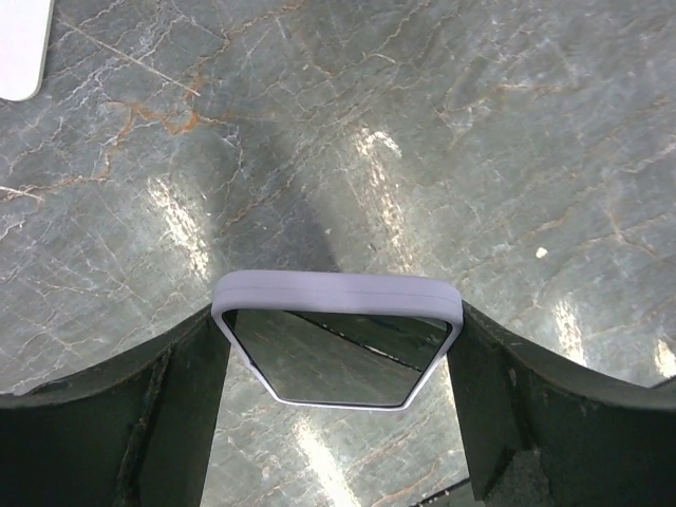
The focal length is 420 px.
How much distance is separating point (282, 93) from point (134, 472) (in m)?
0.17

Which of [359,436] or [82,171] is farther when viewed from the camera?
[359,436]

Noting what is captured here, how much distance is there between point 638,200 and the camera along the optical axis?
261 millimetres

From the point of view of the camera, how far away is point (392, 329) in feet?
0.41

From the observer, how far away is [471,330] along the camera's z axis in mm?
114

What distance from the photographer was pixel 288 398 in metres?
0.20

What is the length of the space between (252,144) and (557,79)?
169 millimetres

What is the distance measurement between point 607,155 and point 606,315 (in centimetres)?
11.1

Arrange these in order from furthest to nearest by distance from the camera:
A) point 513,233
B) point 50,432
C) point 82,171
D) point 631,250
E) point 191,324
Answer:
point 631,250 > point 513,233 > point 82,171 > point 191,324 > point 50,432

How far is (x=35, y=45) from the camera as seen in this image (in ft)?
0.55

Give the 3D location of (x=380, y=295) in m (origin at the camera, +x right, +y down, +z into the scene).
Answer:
(0.010, 0.011, 0.114)

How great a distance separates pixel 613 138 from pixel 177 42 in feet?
0.80

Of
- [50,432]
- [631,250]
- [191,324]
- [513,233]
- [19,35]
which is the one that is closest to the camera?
[50,432]

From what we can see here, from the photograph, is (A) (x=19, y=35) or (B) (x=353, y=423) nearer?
(A) (x=19, y=35)

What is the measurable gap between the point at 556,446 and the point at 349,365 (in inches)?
3.75

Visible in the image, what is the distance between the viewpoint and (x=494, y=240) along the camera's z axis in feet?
0.81

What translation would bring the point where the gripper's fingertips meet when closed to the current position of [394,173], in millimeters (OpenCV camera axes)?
(29, -62, 74)

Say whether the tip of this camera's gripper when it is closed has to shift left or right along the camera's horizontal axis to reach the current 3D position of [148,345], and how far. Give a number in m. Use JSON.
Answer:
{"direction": "left", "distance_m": 0.045}

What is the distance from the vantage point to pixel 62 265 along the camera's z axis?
8.00 inches

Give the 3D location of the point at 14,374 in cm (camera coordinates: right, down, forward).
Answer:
(-17.3, 6.3, 21.5)

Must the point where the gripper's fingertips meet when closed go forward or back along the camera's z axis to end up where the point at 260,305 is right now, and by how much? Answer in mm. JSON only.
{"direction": "back", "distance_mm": 35}

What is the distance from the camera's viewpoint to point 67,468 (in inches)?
2.34

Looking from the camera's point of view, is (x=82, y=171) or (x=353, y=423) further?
(x=353, y=423)

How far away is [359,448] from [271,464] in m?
0.06

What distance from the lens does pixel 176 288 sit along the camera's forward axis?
0.22 metres

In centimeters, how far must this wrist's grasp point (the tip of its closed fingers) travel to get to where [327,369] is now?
2.9

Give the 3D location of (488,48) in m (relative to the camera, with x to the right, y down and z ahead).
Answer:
(0.075, -0.107, 0.213)
